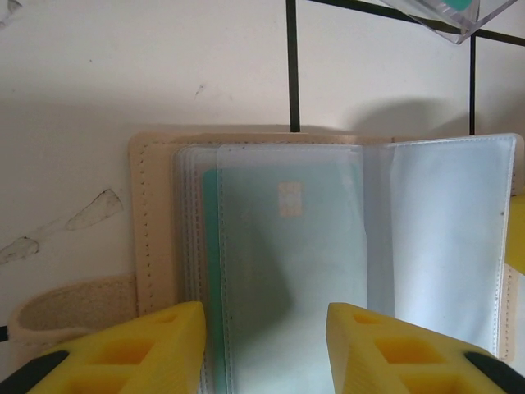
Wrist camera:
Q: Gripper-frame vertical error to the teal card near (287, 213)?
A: About 22 mm up.
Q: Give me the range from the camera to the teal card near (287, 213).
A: Looks like 103 mm.
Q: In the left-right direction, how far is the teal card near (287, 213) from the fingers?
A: Roughly 7 mm right.
